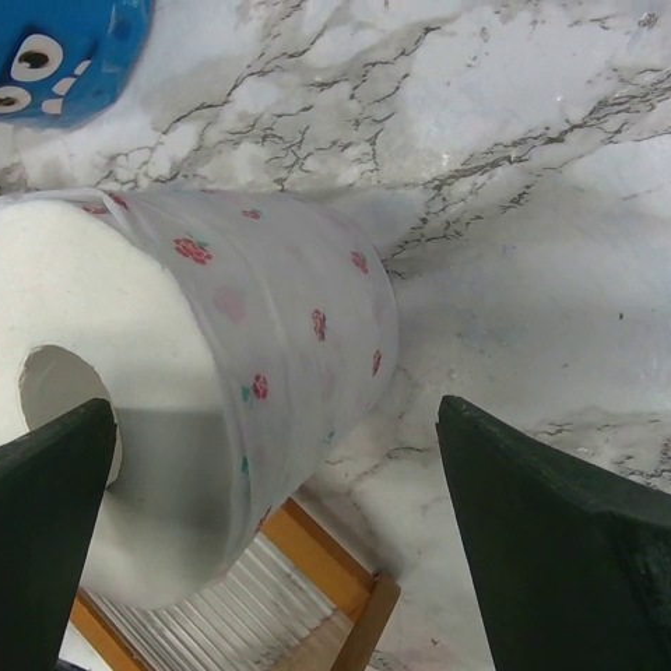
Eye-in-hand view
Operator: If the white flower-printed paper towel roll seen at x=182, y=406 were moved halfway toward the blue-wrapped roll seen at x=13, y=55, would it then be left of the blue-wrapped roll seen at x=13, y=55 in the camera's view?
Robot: no
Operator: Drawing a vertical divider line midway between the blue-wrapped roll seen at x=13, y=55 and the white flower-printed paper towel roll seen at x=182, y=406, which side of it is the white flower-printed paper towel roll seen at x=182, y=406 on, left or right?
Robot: right
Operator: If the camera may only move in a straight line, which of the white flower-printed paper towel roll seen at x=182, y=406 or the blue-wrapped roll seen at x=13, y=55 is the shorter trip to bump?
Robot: the white flower-printed paper towel roll
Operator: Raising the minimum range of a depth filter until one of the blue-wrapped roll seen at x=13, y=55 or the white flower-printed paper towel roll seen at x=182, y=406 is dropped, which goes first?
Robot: the white flower-printed paper towel roll
